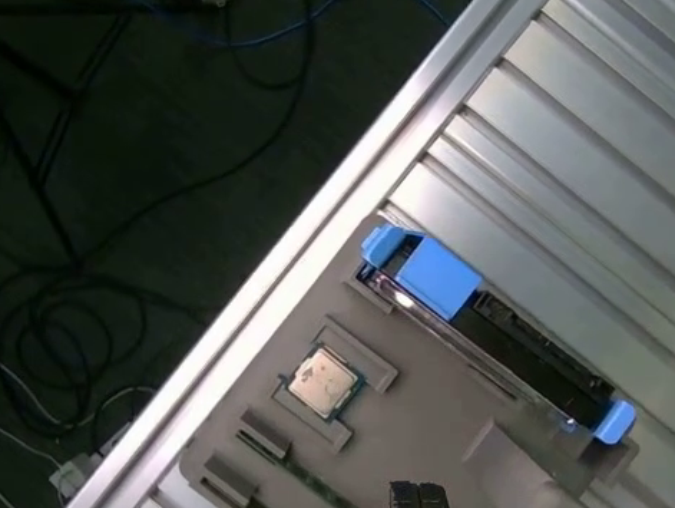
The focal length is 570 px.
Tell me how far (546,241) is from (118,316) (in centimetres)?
102.9

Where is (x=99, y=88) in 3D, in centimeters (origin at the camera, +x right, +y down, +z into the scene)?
(-48.7, -33.8, 121.1)

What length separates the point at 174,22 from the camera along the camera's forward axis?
47.75 inches

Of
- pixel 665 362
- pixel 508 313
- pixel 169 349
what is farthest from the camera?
pixel 169 349

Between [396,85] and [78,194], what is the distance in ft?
2.277

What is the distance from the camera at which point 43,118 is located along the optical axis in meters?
1.202

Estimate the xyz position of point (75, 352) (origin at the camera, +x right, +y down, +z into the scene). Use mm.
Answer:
(-545, 205, 1196)

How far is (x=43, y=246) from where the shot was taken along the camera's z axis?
120.5 cm

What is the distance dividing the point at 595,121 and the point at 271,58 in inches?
37.24

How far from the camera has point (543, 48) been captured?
0.368 metres

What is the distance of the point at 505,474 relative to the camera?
0.890 ft

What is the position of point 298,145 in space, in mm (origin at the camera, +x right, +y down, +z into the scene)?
(-78, -221, 1191)

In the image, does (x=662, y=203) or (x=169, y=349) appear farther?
(x=169, y=349)

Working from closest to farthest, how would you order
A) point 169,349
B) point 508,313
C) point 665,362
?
point 508,313 < point 665,362 < point 169,349

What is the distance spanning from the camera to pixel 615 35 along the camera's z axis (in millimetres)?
366

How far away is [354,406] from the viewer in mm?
351

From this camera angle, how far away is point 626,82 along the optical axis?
36.4 centimetres

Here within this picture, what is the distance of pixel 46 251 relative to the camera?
3.952ft

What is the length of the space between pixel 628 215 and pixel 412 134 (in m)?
0.150

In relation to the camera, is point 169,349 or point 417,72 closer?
point 417,72

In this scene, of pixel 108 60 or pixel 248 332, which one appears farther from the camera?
pixel 108 60

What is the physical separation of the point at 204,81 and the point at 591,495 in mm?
1089

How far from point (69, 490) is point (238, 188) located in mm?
689
